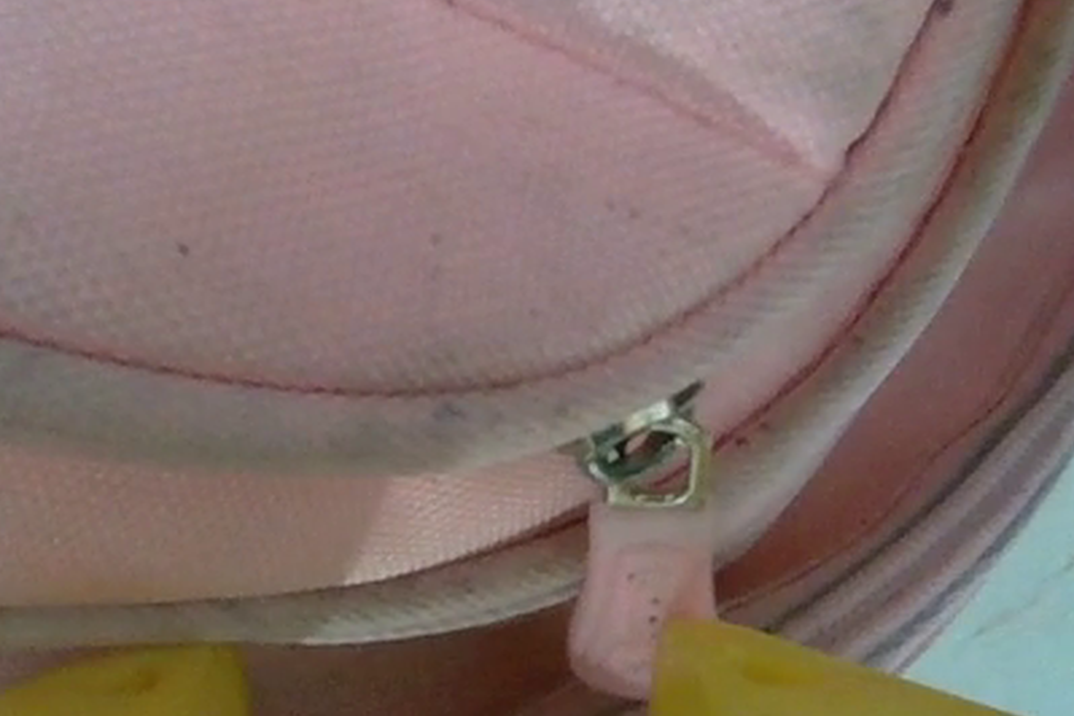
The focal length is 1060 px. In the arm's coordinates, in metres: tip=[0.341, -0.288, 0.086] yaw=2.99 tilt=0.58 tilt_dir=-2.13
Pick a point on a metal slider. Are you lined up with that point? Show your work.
Metal slider: at (652, 456)
Going straight down, the gripper lands at: (442, 658)
Error right in the image ≈ 0.013 m
Error up in the image ≈ 0.019 m
Image right, in the arm's axes = (cos(yaw), sin(yaw)) = (cos(2.99), sin(2.99)) = (-0.989, 0.151)
Image up, in the arm's axes = (-sin(yaw), cos(yaw)) = (-0.151, -0.989)
Move = error right × image right + error up × image up = 0.013 × (-0.989, 0.151) + 0.019 × (-0.151, -0.989) = (-0.016, -0.017) m
Target = tip + move = (0.341, -0.288) + (-0.016, -0.017) = (0.325, -0.305) m
Length of the move = √((-0.016)² + (-0.017)²) = 0.023 m
Lined up (within 0.02 m)? 0.023 ≥ 0.02, so no
